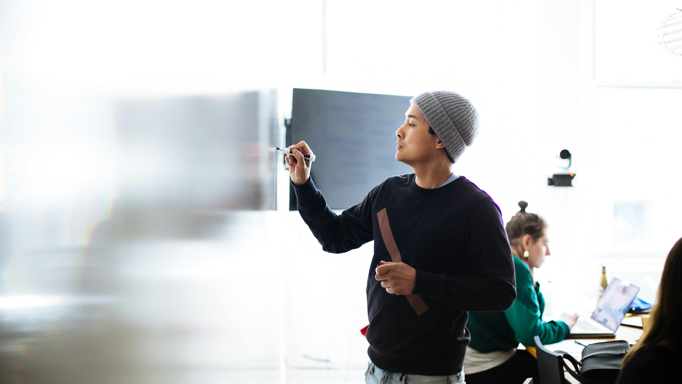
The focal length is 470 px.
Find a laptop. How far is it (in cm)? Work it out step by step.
Pixel: (606, 312)
Endpoints: (582, 338), (632, 284)
Apparent size = √((632 - 582)² + (338 - 284)²) = 74 px
Real size ≈ 34.3 cm
Distance = focal length · real size / apparent size = 470 · 34.3 / 74 = 217.9 cm
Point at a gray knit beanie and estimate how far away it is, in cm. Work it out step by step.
Pixel: (449, 119)
Endpoints: (429, 92), (469, 145)
Apparent size = √((469 - 429)² + (145 - 92)²) = 66 px
Real size ≈ 20.6 cm
Distance = focal length · real size / apparent size = 470 · 20.6 / 66 = 146.7 cm
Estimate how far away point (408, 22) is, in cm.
309.3
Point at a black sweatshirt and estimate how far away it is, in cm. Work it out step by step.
Pixel: (437, 257)
Endpoints: (374, 187), (468, 341)
Apparent size = √((468 - 374)² + (341 - 187)²) = 180 px
Real size ≈ 51.6 cm
Distance = focal length · real size / apparent size = 470 · 51.6 / 180 = 134.7 cm
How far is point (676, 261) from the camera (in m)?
1.05
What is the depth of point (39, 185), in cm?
35.9
